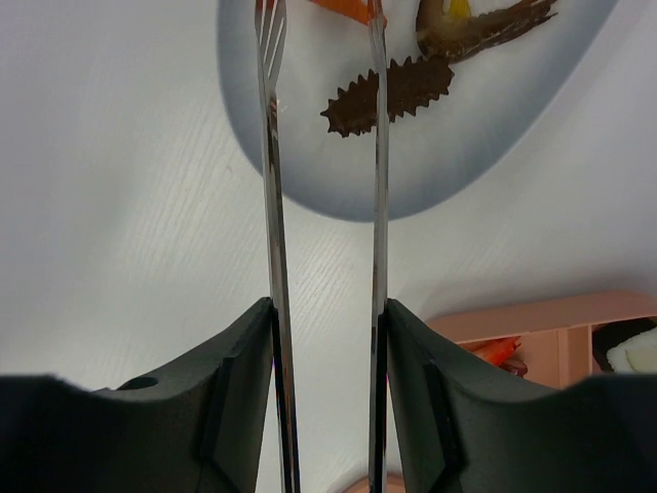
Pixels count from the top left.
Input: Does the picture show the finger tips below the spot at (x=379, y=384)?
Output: No
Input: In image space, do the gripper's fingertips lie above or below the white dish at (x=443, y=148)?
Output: Below
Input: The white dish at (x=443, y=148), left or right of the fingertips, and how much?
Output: Right: 0.069 m
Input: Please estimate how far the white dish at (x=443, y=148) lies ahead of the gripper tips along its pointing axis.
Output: Approx. 0.122 m
